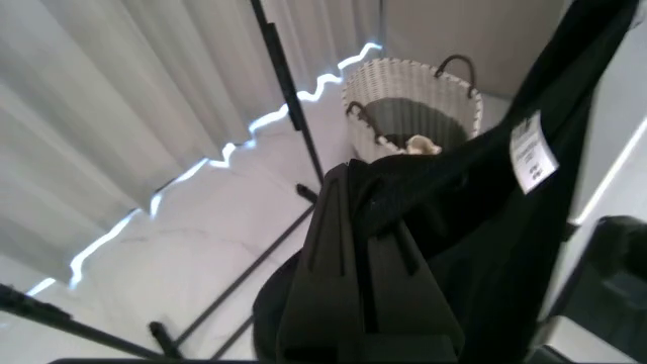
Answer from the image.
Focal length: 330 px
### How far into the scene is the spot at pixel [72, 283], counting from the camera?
1.32m

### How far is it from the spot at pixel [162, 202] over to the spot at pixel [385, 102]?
1.09m

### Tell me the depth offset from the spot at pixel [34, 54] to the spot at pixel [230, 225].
0.34m

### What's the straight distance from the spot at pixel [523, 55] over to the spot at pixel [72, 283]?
2.06m

